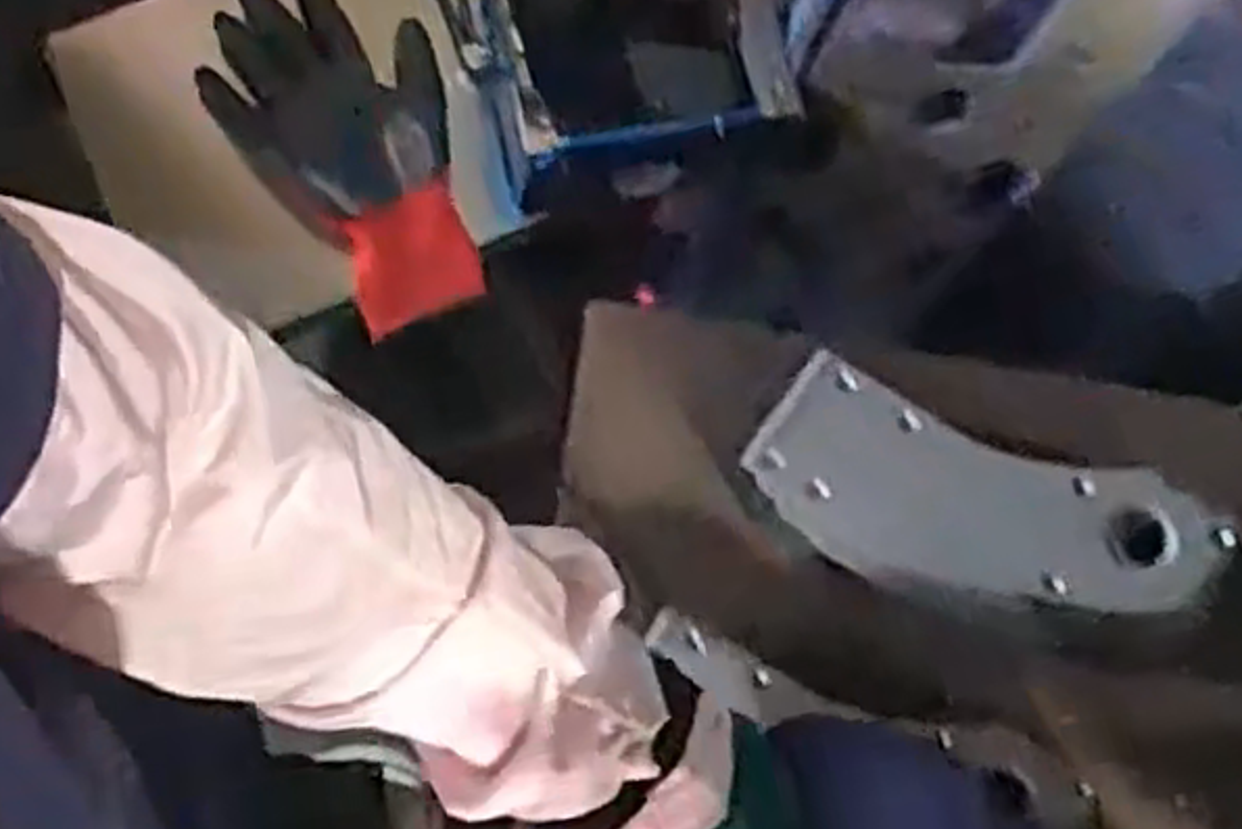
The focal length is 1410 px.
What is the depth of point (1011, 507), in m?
0.565
